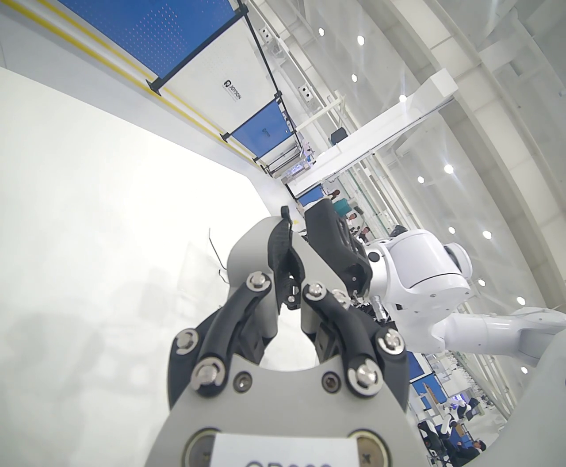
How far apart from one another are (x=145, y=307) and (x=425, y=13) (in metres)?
4.956

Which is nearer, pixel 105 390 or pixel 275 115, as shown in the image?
pixel 105 390

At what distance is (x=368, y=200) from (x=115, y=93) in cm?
558.1

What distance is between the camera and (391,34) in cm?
351.6

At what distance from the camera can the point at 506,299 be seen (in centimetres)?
452.1

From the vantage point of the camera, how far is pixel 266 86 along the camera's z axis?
9.270ft

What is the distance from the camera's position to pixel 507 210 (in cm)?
370.7

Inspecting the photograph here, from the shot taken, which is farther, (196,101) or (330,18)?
(330,18)

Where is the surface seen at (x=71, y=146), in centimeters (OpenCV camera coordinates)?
(-25.6, -10.3, 23.3)

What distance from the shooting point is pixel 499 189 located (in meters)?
3.655

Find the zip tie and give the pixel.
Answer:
(216, 252)

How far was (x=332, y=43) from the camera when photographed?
4.573 metres

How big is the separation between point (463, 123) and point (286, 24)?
458.5 cm

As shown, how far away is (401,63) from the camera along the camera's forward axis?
3649mm

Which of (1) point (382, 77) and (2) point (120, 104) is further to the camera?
(1) point (382, 77)

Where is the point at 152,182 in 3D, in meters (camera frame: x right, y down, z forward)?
(-0.218, -0.083, 0.333)

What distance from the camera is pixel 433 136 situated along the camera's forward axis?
13.885ft

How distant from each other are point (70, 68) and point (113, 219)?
180.2 cm
